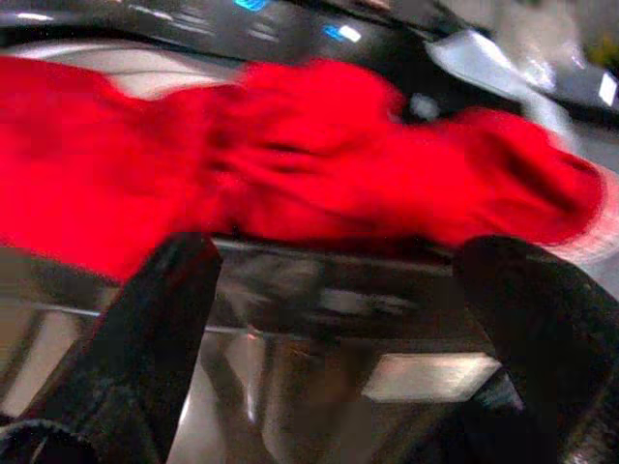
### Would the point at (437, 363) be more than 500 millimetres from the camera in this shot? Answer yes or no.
no

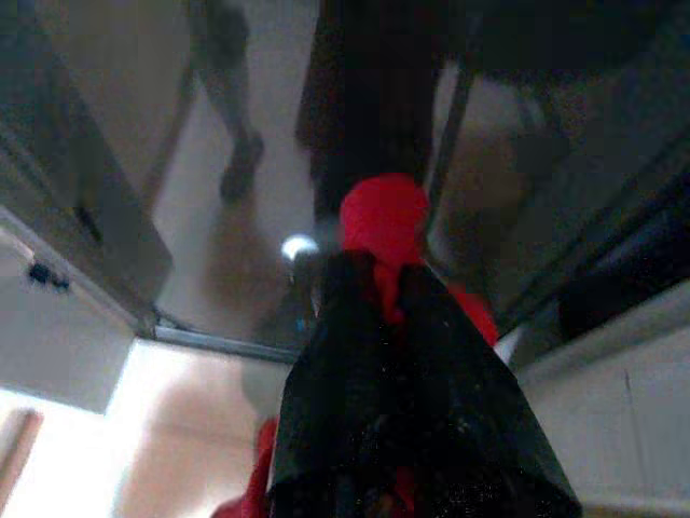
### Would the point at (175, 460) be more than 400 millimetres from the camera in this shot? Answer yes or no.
yes

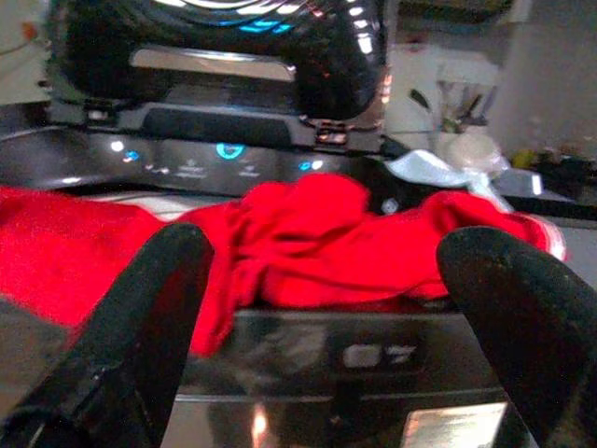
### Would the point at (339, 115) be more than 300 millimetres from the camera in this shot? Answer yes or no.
yes

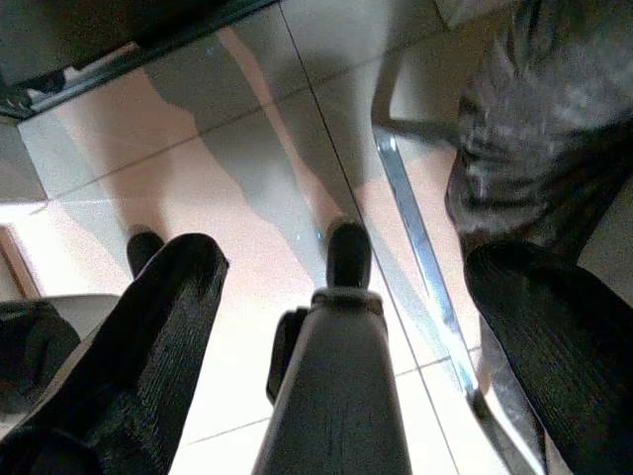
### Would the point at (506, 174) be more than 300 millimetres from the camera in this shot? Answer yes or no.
no

